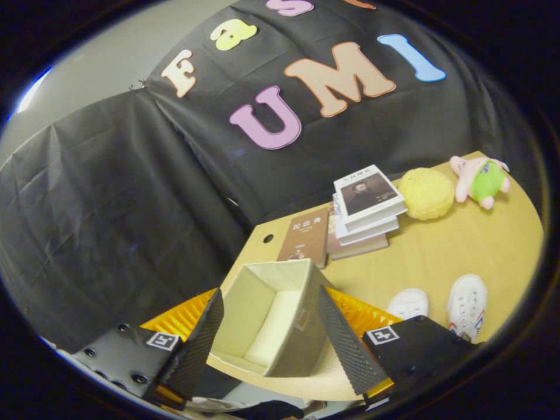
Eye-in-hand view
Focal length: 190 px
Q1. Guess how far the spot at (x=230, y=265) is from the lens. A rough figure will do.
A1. 0.98 metres.

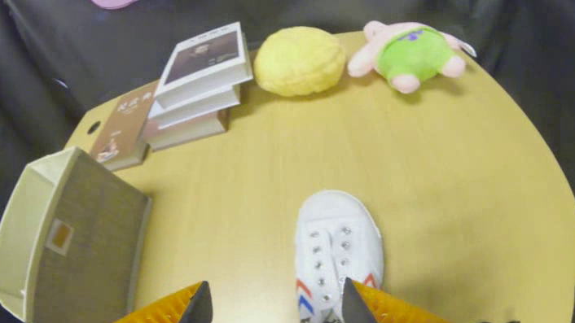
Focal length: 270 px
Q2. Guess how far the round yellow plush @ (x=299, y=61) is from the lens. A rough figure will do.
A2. 0.41 metres.

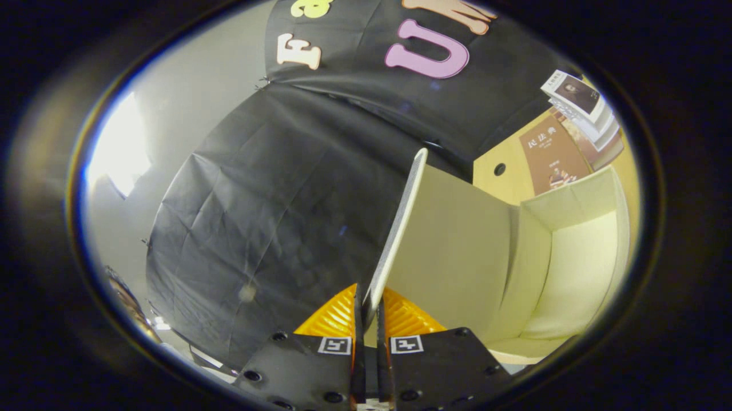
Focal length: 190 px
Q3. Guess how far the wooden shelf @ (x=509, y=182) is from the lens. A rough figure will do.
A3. 0.50 metres.

